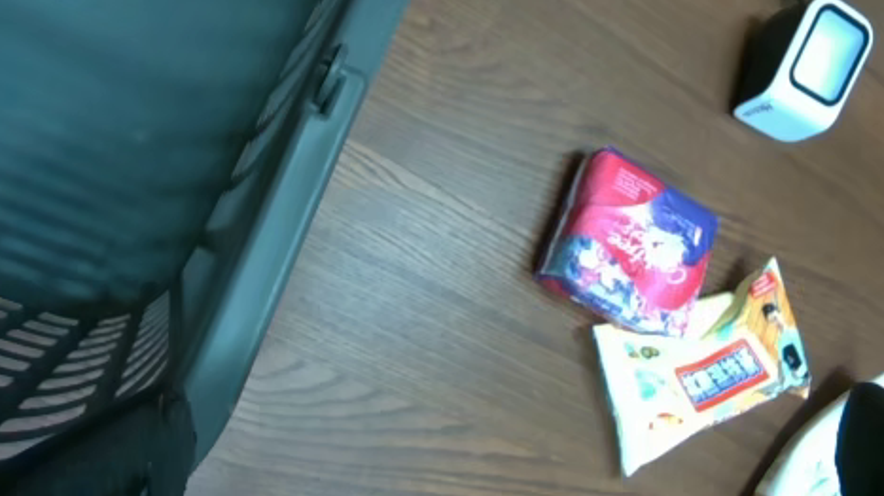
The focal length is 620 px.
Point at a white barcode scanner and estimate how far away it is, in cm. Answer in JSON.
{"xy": [811, 46], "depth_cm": 57.3}
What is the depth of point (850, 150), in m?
0.700
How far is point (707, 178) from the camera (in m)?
0.611
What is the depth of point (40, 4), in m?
0.372
